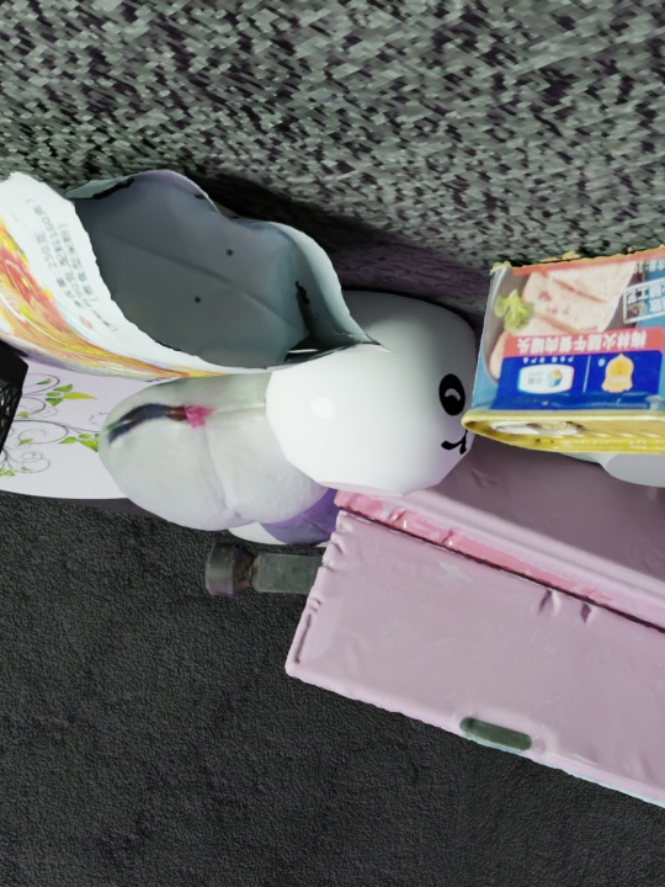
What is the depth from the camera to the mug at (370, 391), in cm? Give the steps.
Edges: (265, 389), (472, 389)
True size across the view ≈ 9.1 cm
Size in pixels = 472 − 265 = 207 px
Focal length ≈ 1130 px
Depth = focal length × true size / size in pixels = 1130 × 9.1 / 207 = 49.7 cm
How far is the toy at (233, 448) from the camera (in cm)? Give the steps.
Edges: (118, 488), (332, 489)
True size across the view ≈ 12.4 cm
Size in pixels = √((332 − 118)² + (489 − 488)²) = 214 px
Depth = focal length × true size / size in pixels = 1130 × 12.4 / 214 = 65.5 cm
